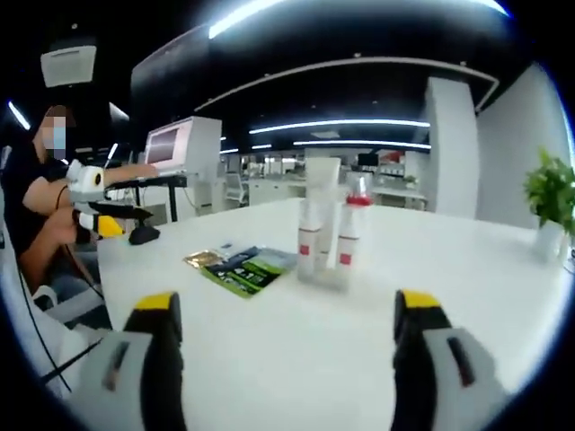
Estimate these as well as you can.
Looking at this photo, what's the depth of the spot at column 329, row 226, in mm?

Approximately 304mm.

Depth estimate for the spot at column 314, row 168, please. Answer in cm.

It's 29.4cm away.

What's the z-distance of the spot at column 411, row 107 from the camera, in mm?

Approximately 2759mm.

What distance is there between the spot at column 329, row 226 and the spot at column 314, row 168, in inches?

Just about 3.9in.

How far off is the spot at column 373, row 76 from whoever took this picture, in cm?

Maybe 225.2cm.

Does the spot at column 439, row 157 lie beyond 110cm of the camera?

yes

